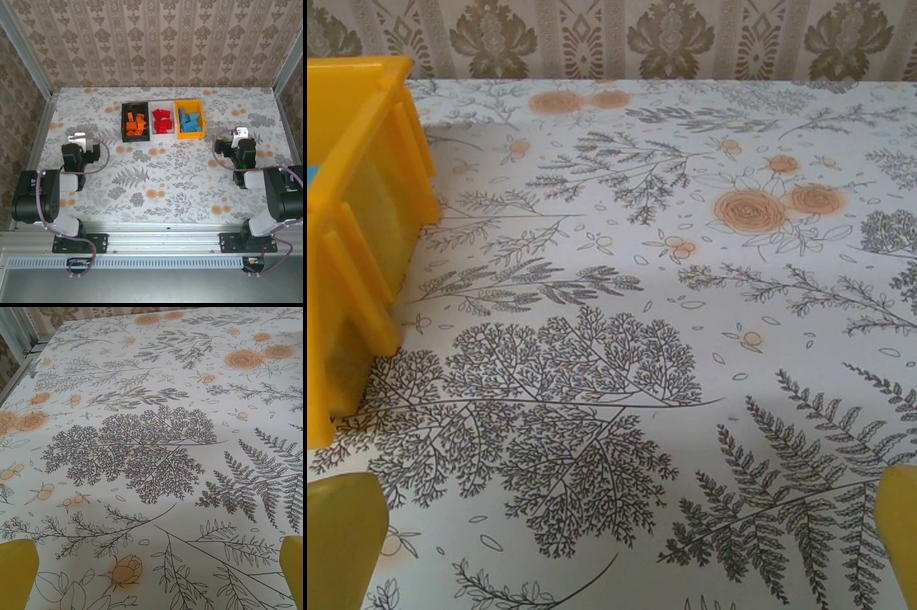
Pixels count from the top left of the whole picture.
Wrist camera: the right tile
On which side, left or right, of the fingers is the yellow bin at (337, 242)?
left
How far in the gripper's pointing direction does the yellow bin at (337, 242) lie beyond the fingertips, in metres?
0.086
